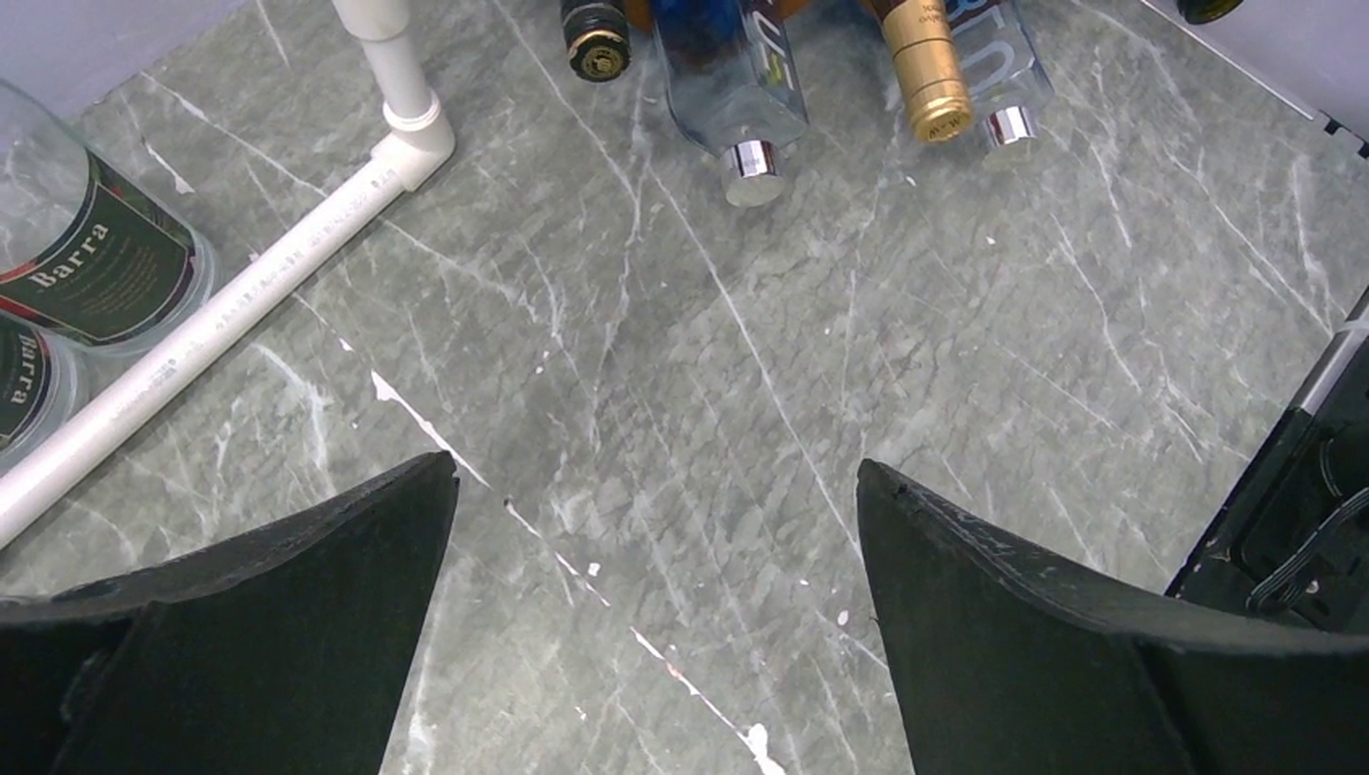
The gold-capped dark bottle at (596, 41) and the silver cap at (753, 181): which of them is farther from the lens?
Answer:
silver cap
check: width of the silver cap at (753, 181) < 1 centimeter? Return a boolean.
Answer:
false
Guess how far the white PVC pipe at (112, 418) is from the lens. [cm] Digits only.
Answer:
37.3
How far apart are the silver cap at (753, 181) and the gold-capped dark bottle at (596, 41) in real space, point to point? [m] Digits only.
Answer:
0.115
